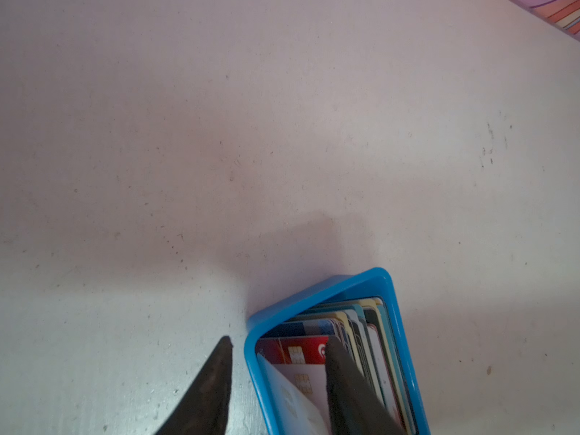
Could you check which is nearer to the camera, the point at 301,60 or the point at 204,326?

The point at 204,326.

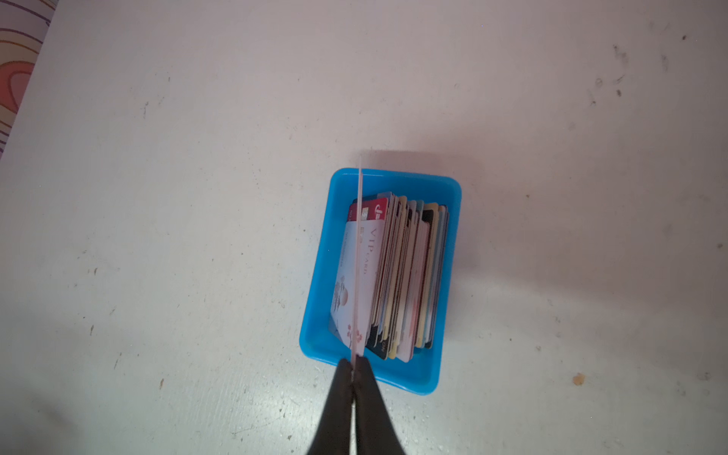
Could you check which is nearer to the camera, the point at 485,277 or the point at 95,372?

The point at 485,277.

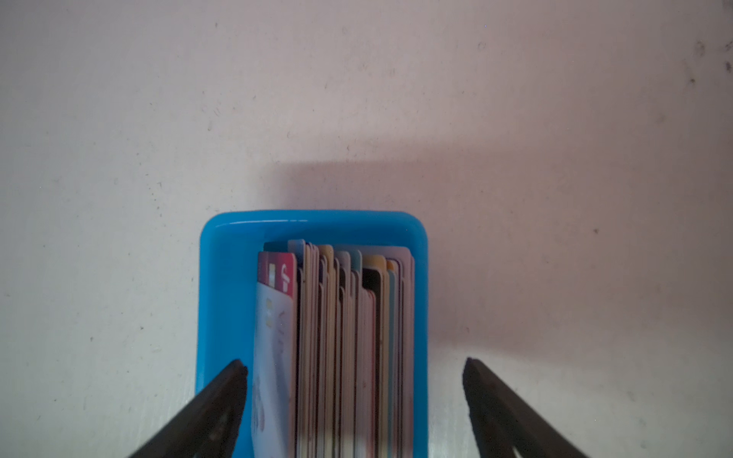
Could you check which is nearer to the camera, the point at 554,55 or the point at 135,130?

The point at 554,55.

